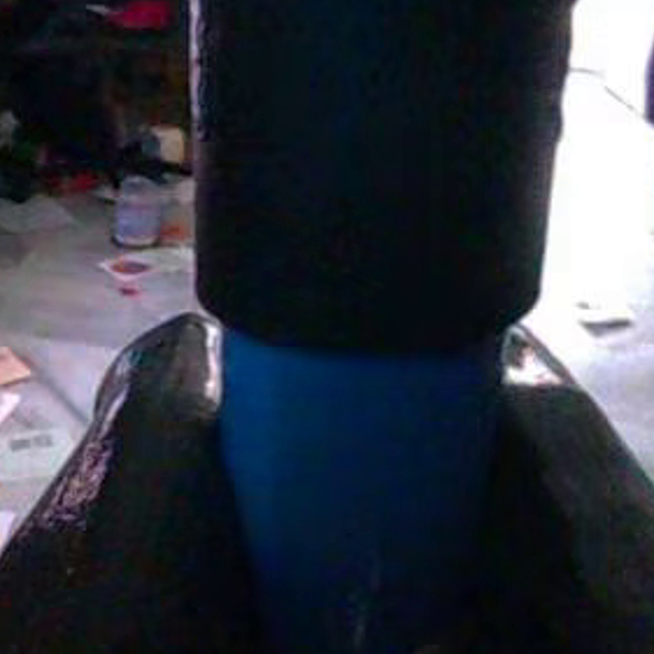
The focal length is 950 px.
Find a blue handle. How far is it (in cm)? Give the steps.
Pixel: (361, 496)
Edges: (240, 514), (473, 526)
Span in pixels = sqrt((473 - 240)^2 + (526 - 514)^2) = 233 px
True span ≈ 1.6 cm
Depth = focal length * true span / span in pixels = 950 * 1.6 / 233 = 6.5 cm
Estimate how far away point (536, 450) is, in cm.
6.8
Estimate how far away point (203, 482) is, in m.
0.065
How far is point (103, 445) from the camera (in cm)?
6.8
